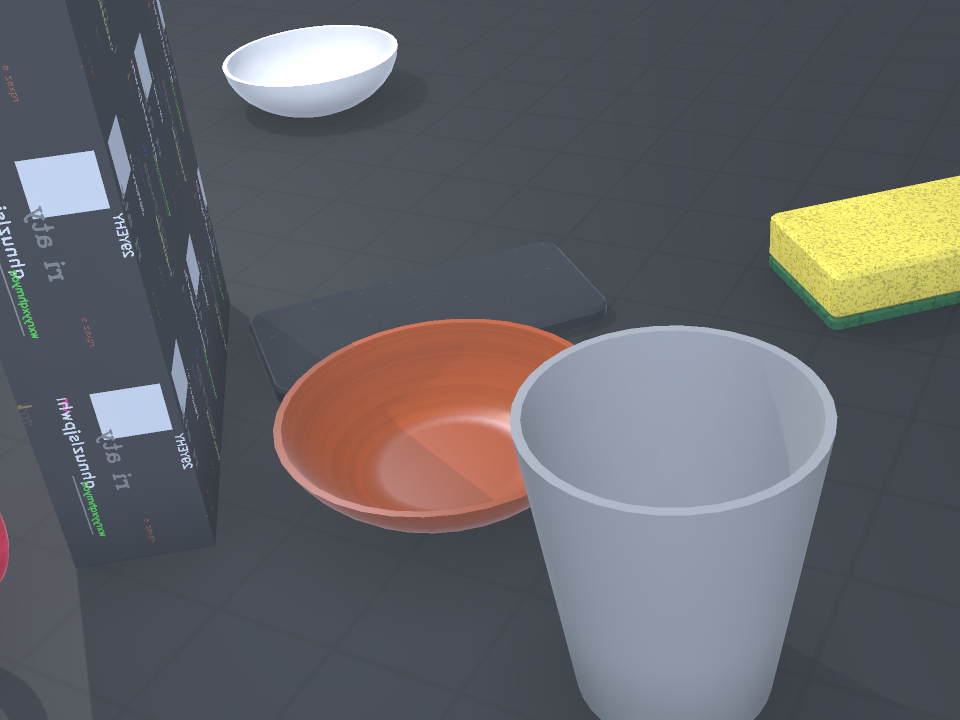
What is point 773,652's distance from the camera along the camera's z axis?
365 millimetres

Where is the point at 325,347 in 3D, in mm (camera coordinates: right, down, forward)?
(-71, -6, 571)

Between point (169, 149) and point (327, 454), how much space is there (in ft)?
0.465

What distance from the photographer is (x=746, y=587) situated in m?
0.331

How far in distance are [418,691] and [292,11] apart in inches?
30.07

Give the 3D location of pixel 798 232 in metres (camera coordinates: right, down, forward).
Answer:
(0.148, -0.059, 0.578)

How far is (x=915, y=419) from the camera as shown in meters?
0.498

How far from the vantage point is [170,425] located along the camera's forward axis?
441 mm

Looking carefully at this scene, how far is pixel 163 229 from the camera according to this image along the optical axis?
466mm

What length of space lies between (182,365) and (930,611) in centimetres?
27.6

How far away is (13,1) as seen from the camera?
1.172ft

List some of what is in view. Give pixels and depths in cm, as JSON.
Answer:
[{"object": "cup", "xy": [674, 572], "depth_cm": 32.3}]

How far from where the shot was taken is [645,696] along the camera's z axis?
0.361 meters

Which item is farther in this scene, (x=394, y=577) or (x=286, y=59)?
(x=286, y=59)

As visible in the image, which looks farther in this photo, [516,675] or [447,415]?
[447,415]

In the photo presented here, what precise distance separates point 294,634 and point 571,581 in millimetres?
127

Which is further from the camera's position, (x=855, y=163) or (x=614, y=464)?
(x=855, y=163)

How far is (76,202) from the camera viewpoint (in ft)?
1.287
